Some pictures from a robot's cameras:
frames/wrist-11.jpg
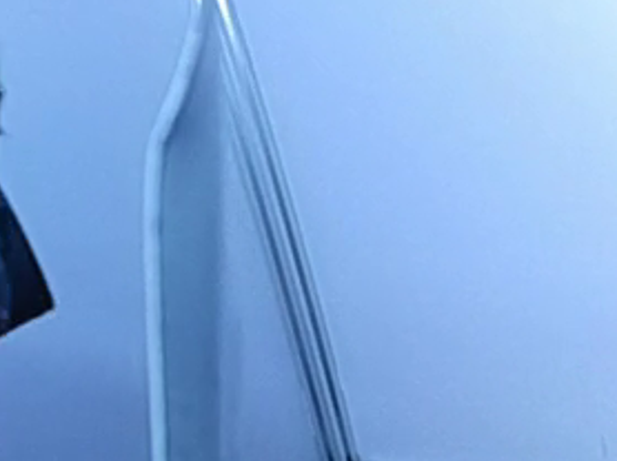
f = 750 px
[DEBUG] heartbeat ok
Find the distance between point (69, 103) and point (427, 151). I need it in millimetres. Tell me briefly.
distance from point (69, 103) to point (427, 151) is roughly 316 millimetres
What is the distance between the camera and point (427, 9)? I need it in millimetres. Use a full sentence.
The distance between the camera and point (427, 9) comes out to 622 millimetres.
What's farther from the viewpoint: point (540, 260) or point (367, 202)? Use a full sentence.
Of point (540, 260) and point (367, 202), the camera is farther from point (367, 202).
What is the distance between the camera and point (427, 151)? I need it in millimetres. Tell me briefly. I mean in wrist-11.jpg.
The distance from the camera to point (427, 151) is 665 millimetres.
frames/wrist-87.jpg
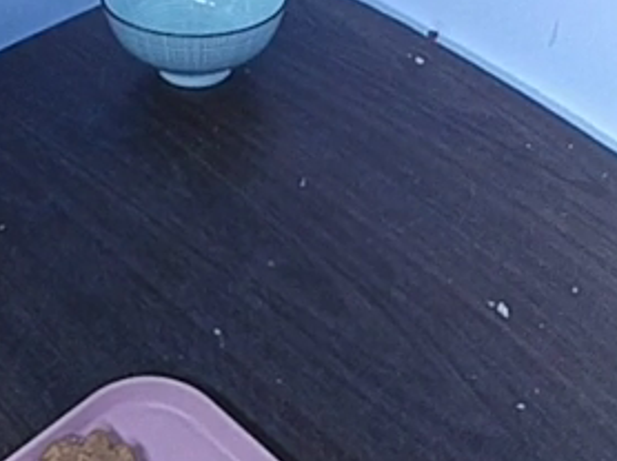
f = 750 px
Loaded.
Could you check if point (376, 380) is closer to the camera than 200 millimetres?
No
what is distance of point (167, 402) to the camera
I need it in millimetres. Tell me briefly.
From the lens, point (167, 402) is about 304 millimetres away.
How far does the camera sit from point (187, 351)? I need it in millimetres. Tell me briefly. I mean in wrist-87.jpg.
Measured from the camera, point (187, 351) is 331 millimetres away.
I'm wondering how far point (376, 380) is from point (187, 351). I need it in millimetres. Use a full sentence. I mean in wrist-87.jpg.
The actual distance between point (187, 351) and point (376, 380) is close to 86 millimetres.
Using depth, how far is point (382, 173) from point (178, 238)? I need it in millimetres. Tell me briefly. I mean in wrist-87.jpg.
The distance of point (382, 173) from point (178, 238) is about 125 millimetres.
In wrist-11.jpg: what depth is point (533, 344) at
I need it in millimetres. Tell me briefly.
Point (533, 344) lies at roughly 640 millimetres from the camera.
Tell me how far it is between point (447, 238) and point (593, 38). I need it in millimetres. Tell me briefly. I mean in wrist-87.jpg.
The distance from point (447, 238) to point (593, 38) is 200 millimetres.
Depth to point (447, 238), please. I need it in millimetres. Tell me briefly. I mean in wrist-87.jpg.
Measured from the camera, point (447, 238) is 400 millimetres away.
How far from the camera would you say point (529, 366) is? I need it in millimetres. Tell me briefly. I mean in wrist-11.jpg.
Judging by eye, point (529, 366) is 649 millimetres from the camera.
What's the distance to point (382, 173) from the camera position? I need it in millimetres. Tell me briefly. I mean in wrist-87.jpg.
From the lens, point (382, 173) is about 430 millimetres away.
